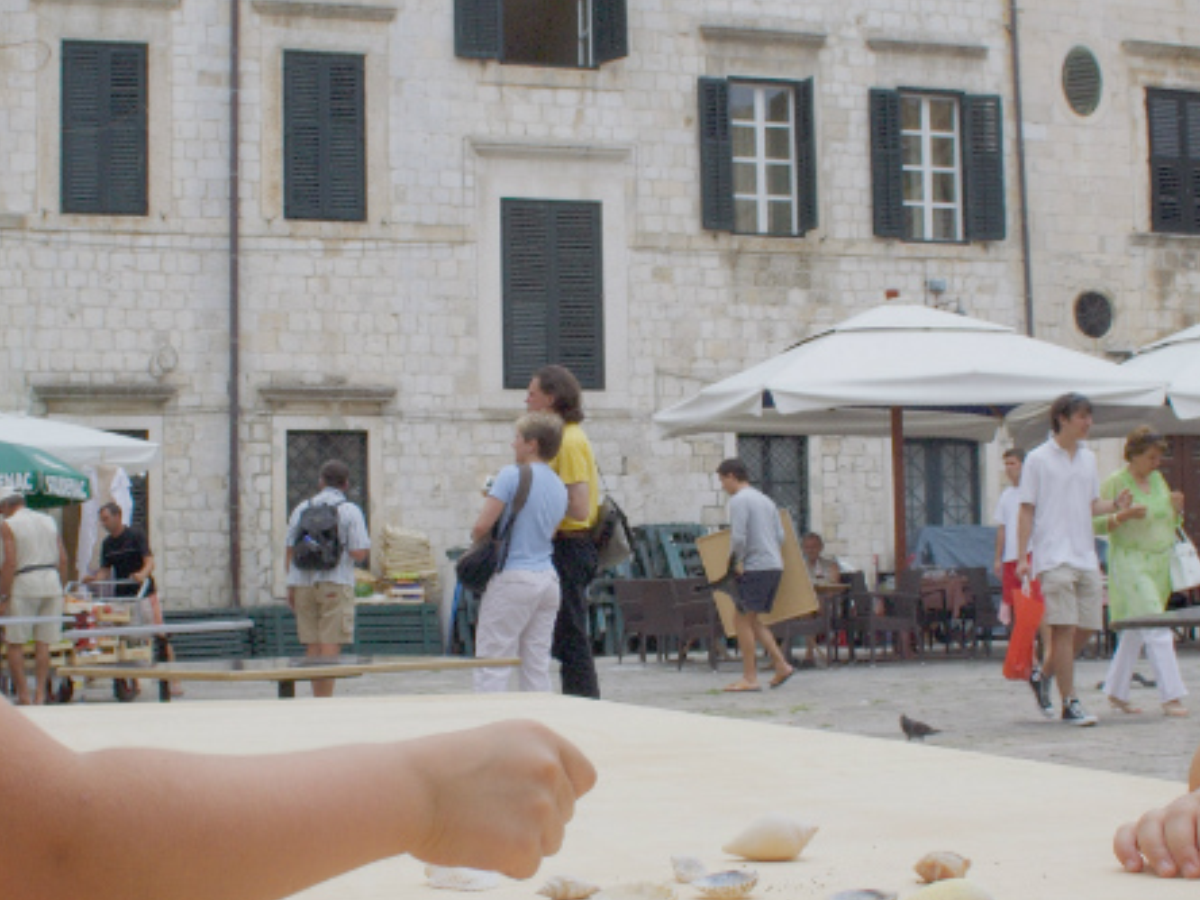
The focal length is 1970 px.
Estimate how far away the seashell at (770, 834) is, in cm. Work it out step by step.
Endpoints: (729, 840), (811, 840)
Real size ≈ 6.0 cm
Size in pixels = 811 - 729 = 82 px
Distance = focal length × real size / size in pixels = 1970 × 6.0 / 82 = 144.1 cm
